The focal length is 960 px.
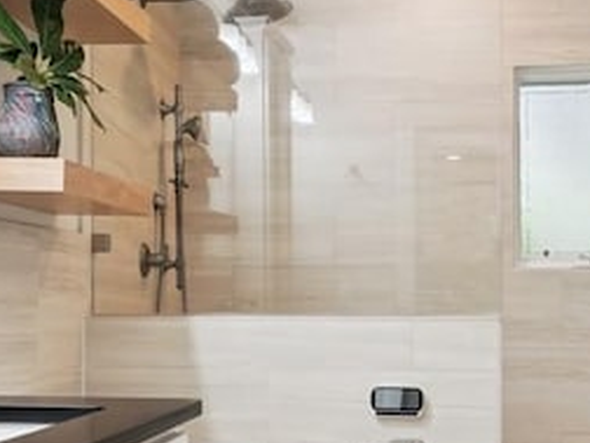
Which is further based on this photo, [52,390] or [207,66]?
[207,66]

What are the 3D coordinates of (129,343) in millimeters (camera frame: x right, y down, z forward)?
(-448, 333, 2614)

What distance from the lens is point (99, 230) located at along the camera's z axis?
271 cm

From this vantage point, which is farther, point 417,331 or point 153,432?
point 417,331

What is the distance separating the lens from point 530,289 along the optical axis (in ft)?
11.3

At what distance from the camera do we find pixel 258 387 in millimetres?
2530

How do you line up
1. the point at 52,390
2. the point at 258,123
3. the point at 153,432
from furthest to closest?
the point at 258,123 → the point at 52,390 → the point at 153,432

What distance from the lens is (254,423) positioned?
2527mm

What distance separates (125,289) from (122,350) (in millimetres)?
221

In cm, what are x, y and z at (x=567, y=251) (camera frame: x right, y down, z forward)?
(100, 11, 351)

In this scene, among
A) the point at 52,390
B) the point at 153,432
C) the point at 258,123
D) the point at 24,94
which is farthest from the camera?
the point at 258,123

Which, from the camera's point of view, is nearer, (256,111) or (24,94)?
(24,94)

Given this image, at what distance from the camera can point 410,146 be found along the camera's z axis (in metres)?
2.80

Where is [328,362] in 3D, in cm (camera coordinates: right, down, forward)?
(9, 37, 249)

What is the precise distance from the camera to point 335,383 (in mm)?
2483

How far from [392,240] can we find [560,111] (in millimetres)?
1185

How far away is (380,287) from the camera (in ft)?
8.75

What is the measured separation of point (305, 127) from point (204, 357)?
759 mm

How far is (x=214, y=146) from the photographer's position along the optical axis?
2.91 m

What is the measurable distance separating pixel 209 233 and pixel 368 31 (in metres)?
0.76

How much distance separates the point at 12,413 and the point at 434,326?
1.18m

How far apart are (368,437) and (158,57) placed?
129 cm

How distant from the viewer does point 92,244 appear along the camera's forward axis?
2691 millimetres
